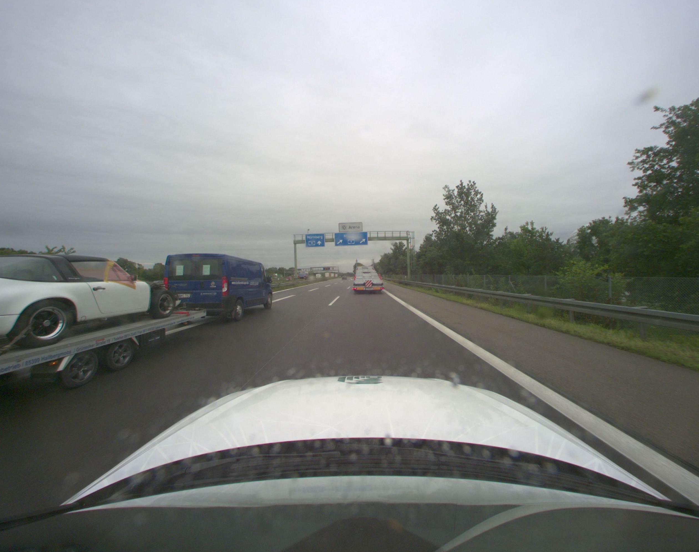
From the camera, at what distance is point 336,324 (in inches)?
332

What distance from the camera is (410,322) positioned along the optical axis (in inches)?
327

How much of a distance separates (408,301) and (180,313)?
36.2ft

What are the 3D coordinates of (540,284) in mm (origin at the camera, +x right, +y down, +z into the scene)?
(15431, 707, 21367)

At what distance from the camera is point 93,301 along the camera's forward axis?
14.1ft

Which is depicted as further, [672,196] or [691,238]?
[672,196]

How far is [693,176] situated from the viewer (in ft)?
37.5

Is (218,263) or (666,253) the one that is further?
(666,253)

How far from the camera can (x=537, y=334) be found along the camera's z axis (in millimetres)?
6527

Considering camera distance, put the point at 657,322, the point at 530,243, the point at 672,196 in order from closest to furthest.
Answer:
the point at 657,322, the point at 672,196, the point at 530,243

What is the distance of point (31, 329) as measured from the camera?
11.8 feet

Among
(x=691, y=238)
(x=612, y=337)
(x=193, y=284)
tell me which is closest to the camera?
(x=612, y=337)

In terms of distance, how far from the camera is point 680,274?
10639 millimetres

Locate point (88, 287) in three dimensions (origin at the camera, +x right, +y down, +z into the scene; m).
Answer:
(-4.23, 0.18, 4.51)

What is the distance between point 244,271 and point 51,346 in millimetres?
6557

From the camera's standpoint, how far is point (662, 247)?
12.2 meters

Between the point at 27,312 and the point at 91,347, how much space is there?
0.86 m

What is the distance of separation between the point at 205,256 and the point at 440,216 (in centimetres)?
2438

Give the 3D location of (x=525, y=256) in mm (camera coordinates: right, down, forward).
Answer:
(18935, -2057, 28410)

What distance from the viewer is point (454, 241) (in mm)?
27583

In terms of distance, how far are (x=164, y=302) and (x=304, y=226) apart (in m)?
38.0

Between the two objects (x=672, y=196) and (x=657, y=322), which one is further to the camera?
(x=672, y=196)

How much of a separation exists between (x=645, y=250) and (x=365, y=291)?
15.5 meters
